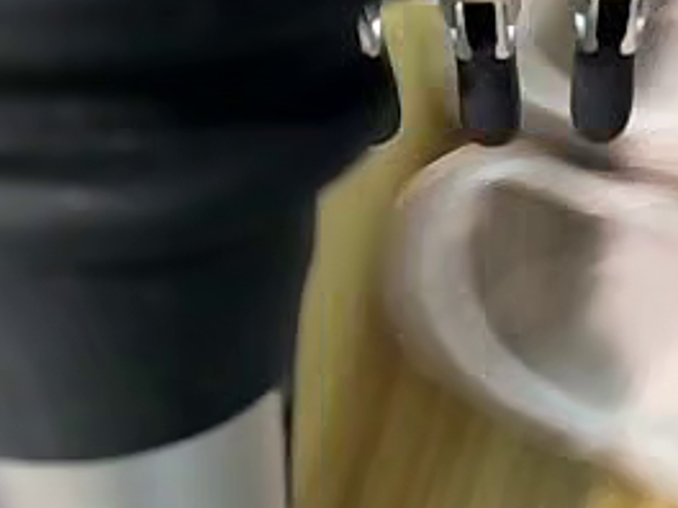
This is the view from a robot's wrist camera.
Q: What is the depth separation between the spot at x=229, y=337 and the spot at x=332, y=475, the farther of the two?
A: 325 mm
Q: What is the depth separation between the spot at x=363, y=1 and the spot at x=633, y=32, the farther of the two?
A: 101 mm
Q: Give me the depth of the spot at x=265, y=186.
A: 60 mm
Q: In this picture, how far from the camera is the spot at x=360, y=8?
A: 62 mm
